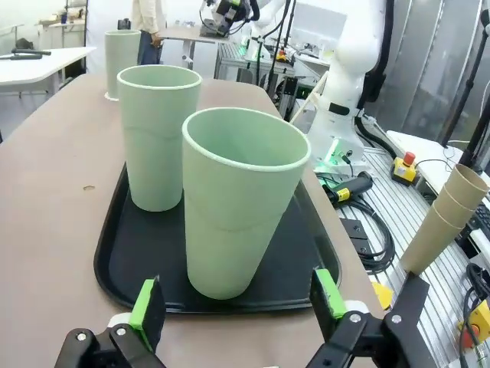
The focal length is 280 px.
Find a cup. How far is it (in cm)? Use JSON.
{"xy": [237, 214], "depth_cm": 16.3}
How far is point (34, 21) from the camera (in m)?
2.683
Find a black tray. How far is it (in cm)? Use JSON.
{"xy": [142, 243], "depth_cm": 26.7}
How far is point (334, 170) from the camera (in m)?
0.690
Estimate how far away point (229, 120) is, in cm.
20.0
